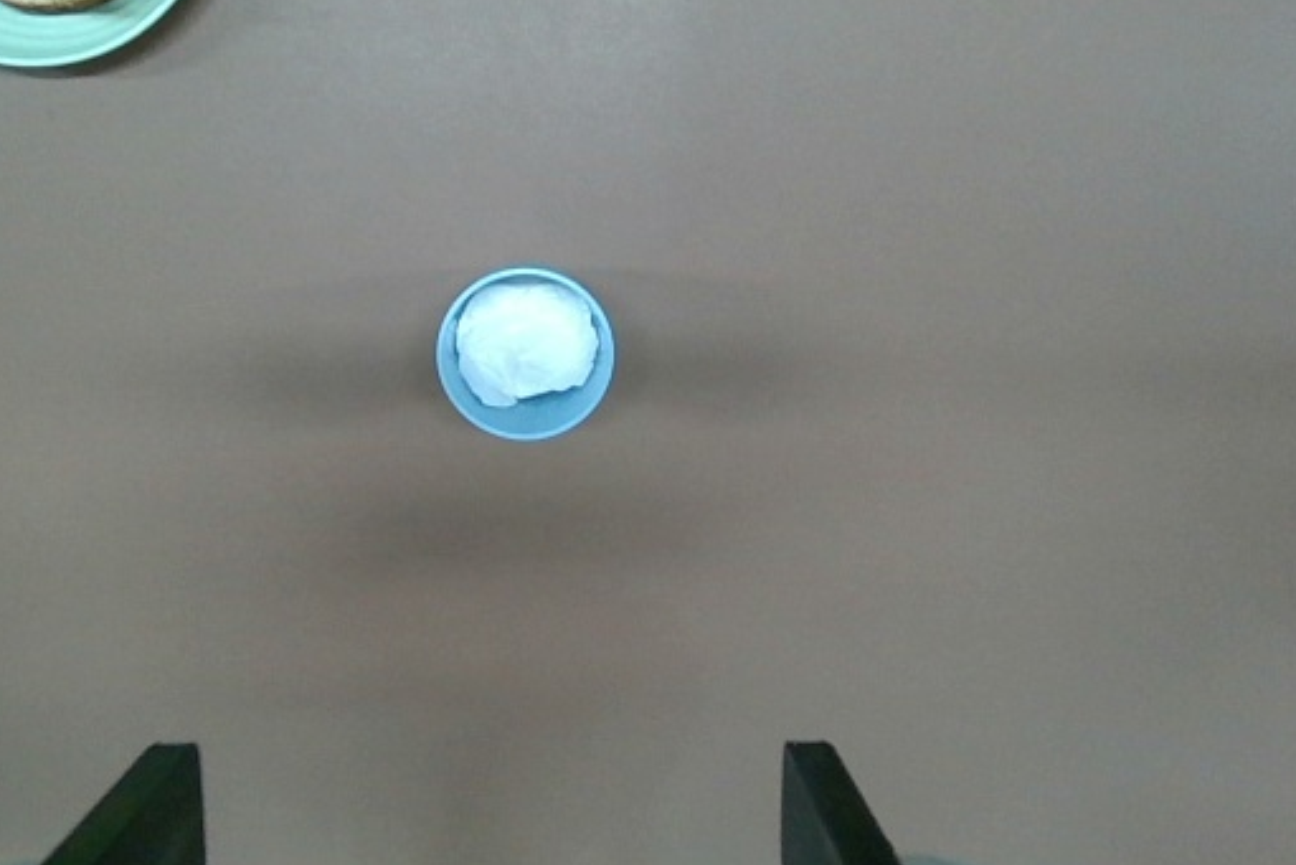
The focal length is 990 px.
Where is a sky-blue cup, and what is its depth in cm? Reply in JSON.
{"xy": [546, 417], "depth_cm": 50.1}
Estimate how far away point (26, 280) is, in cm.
53.2
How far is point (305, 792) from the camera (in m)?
0.618
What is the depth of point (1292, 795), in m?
0.639
